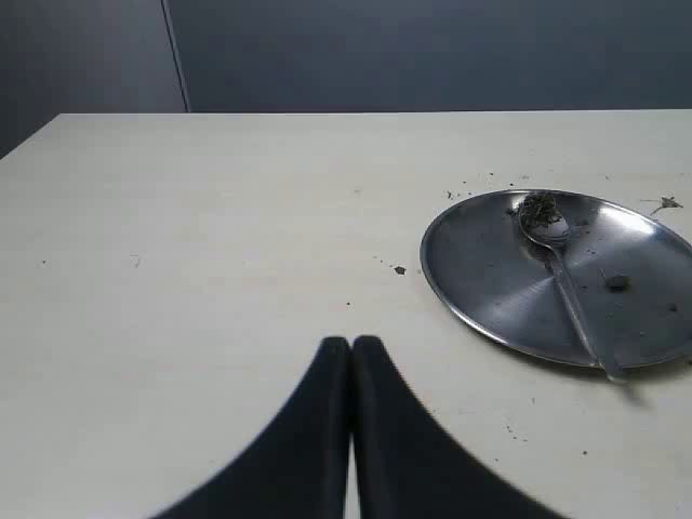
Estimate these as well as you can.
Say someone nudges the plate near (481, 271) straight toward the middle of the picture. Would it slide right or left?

left

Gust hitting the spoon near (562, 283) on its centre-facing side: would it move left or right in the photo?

right

